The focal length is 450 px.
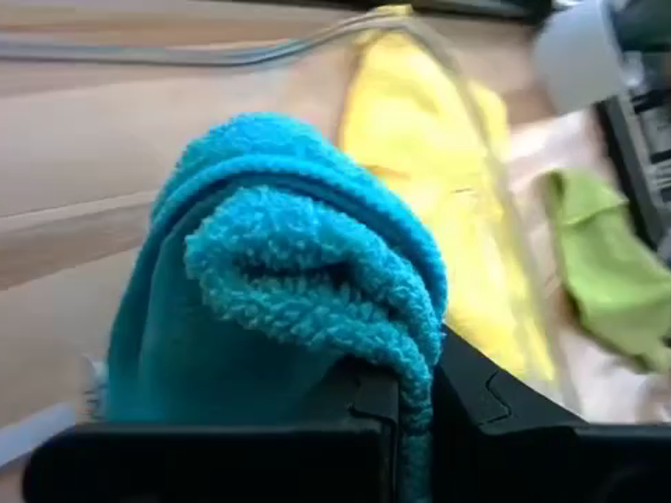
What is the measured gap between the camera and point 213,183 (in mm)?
85

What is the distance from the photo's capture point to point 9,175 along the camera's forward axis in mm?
148

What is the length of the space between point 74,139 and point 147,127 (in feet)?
0.086

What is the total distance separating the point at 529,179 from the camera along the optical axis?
389 millimetres

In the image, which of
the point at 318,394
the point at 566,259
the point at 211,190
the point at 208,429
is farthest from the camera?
the point at 566,259

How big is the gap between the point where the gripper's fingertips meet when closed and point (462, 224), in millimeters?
193

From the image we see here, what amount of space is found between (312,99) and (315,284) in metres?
0.183

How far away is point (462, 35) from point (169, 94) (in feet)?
0.874

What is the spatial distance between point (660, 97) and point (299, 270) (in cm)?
165.0

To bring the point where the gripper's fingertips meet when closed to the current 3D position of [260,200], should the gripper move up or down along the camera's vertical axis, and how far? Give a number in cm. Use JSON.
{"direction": "up", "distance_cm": 2.9}

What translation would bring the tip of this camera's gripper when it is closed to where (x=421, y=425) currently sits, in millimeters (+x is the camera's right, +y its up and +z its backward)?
(-4, -9, 34)

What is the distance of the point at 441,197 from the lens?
28.1 centimetres

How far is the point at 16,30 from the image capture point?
0.517 ft

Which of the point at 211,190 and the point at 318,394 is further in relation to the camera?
the point at 211,190

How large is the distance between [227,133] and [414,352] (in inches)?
2.19

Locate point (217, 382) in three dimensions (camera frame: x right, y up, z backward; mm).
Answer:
(-26, -28, -100)

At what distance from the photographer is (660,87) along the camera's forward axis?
1299 millimetres

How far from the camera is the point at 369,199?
0.272 feet

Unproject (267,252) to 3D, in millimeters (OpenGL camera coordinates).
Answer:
(-11, 0, -77)

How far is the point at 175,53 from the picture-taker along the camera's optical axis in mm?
193

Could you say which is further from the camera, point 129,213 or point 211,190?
point 129,213

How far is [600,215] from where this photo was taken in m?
0.433

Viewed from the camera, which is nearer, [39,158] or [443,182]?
[39,158]

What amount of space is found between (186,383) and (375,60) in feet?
0.748

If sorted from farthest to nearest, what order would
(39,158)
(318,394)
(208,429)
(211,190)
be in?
(39,158) → (211,190) → (318,394) → (208,429)

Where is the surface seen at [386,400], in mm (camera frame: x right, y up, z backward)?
(7, -21, -63)

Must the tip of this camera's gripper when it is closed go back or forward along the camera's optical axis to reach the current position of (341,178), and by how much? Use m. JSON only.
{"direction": "back", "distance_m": 0.025}
